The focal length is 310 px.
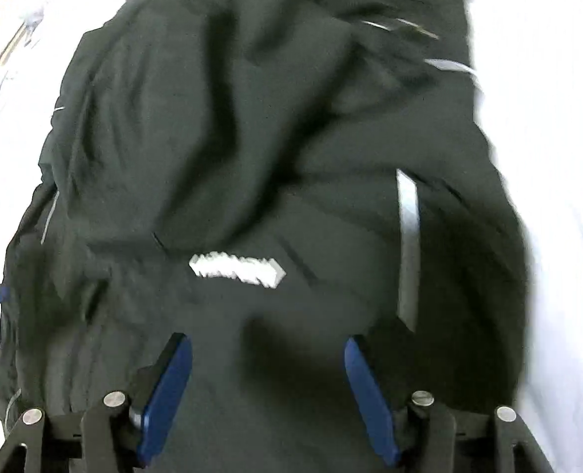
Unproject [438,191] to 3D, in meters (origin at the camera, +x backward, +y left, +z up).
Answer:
(-0.129, -0.068, 0.022)

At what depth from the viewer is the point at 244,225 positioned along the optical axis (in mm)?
158

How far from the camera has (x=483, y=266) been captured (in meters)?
0.114

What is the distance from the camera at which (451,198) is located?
0.126 metres

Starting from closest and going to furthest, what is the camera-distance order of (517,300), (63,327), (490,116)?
(517,300), (490,116), (63,327)

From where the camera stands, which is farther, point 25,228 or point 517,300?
point 25,228

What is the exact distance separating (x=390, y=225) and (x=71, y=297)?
0.242m

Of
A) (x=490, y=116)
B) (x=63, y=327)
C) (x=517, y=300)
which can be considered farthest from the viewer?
(x=63, y=327)

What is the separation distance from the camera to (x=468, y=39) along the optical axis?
149 mm

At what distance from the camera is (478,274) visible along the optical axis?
114 millimetres

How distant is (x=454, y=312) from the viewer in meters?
0.115

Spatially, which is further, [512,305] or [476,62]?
[476,62]

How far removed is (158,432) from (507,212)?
16.0cm

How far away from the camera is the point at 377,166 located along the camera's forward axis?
0.461 ft

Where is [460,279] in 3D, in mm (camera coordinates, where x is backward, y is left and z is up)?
(-118, -75, -18)

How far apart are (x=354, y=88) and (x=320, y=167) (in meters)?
0.050

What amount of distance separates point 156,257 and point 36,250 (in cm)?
17.3

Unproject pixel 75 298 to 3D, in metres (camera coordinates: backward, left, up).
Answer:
(-0.198, 0.175, -0.048)

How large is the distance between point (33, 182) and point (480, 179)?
0.461 m

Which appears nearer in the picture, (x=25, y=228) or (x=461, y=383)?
(x=461, y=383)

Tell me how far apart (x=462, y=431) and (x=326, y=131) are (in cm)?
14.4

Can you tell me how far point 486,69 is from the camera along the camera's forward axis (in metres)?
0.143

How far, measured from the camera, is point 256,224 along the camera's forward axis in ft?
0.516
